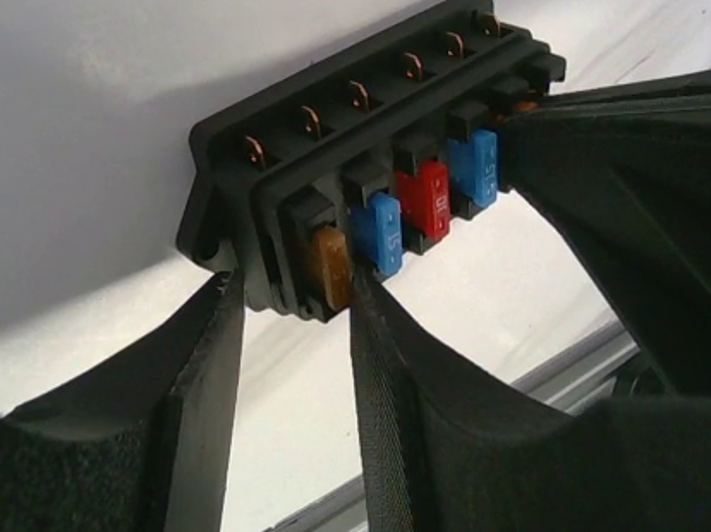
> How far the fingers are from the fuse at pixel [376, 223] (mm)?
27 millimeters
